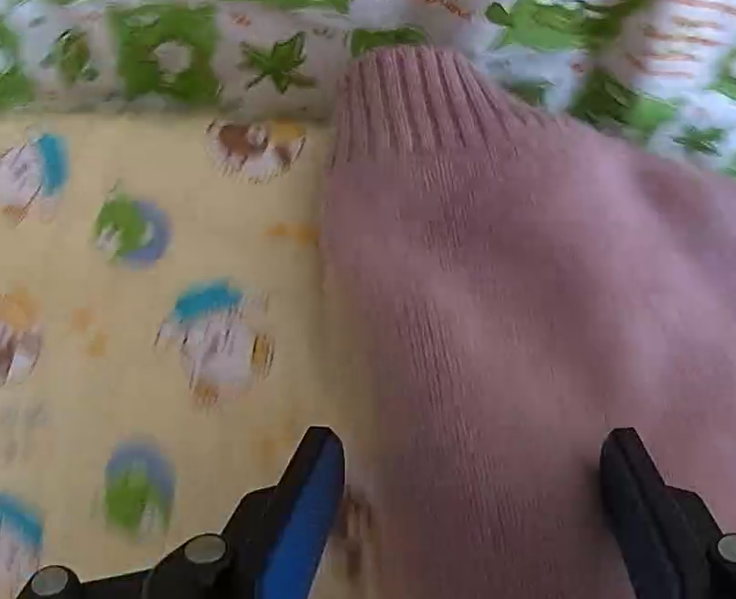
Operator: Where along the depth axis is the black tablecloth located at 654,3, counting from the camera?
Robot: No black tablecloth in view, so I can't say.
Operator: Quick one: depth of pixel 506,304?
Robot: It's about 13.1 centimetres away.
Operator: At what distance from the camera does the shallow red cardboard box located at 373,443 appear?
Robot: There isn't a shallow red cardboard box in this view.
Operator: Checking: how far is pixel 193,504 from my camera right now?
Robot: Looks like 13.6 centimetres.
